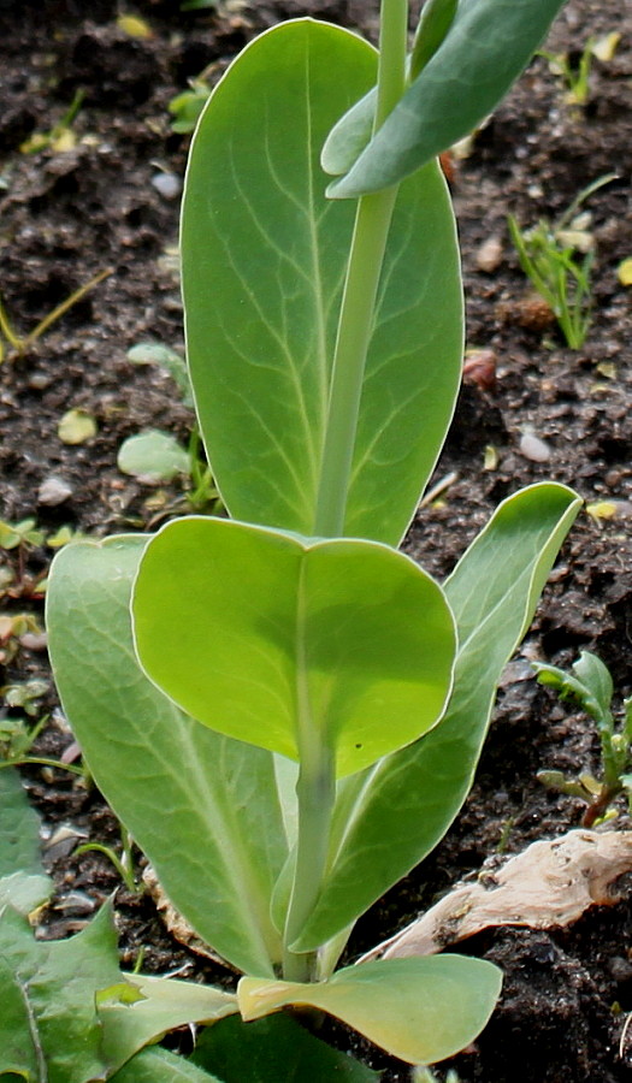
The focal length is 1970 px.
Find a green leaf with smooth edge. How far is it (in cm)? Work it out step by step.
Pixel: (297, 294)
Edges: (272, 30), (344, 532)
Size in the image = sqrt((344 - 272)^2 + (532 - 30)^2) = 507 px
Real size ≈ 8.7 cm
Depth = focal length * real size / size in the image = 1970 * 8.7 / 507 = 33.8 cm
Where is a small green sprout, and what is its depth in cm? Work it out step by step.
Pixel: (562, 264)
Edges: (572, 349), (579, 193)
Size in the image = sqrt((579 - 572)^2 + (349 - 193)^2) = 156 px
Real size ≈ 4.0 cm
Depth = focal length * real size / size in the image = 1970 * 4.0 / 156 = 50.5 cm
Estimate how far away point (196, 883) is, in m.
0.340
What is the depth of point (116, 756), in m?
0.343
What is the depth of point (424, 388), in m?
0.339
